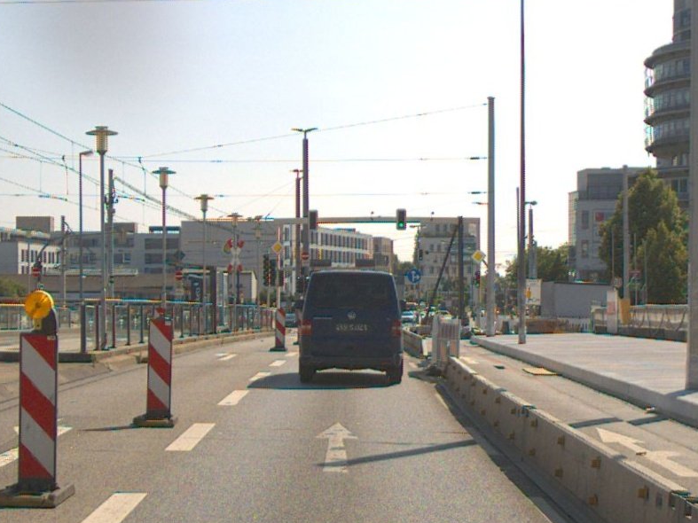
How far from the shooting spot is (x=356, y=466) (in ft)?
42.6

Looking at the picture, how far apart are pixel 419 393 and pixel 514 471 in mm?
10265

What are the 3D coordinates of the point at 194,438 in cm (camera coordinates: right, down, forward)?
(-164, 180, 1524)

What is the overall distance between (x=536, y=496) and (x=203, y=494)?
259 cm

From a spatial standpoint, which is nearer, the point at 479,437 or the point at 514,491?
the point at 514,491

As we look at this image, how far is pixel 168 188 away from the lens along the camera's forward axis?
39.3 meters

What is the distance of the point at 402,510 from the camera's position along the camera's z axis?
1037 centimetres

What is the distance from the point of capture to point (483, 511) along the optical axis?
10283 mm

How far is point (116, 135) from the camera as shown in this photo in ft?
101

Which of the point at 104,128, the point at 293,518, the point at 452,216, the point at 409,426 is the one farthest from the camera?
the point at 452,216

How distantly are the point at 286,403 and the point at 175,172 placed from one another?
2009 cm

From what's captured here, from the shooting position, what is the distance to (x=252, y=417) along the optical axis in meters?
17.9

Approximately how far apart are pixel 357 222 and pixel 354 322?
5175 centimetres

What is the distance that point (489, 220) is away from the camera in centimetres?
6103

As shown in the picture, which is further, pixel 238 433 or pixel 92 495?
pixel 238 433

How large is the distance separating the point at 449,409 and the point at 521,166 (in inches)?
1061

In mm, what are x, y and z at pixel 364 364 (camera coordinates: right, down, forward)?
(283, 1691, 24621)

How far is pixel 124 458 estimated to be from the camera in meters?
13.3

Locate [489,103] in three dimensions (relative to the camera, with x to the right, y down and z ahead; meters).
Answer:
(5.97, -6.42, 60.95)

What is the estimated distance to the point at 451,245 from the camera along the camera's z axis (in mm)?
76229

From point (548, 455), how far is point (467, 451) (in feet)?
7.64

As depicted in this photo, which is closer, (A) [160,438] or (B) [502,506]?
(B) [502,506]

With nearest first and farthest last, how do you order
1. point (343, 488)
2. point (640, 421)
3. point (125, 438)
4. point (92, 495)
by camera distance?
point (92, 495), point (343, 488), point (125, 438), point (640, 421)
